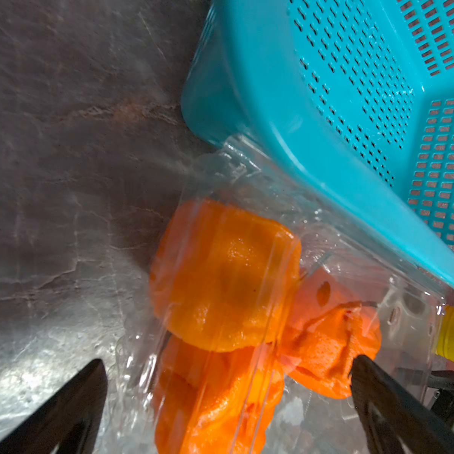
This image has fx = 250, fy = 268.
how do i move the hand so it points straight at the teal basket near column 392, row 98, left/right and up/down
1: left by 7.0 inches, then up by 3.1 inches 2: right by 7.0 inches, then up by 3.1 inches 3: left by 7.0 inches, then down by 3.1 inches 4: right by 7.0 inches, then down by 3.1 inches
2
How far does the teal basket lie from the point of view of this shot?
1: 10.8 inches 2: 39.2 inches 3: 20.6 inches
1
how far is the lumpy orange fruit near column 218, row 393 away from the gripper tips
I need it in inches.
0.8 inches
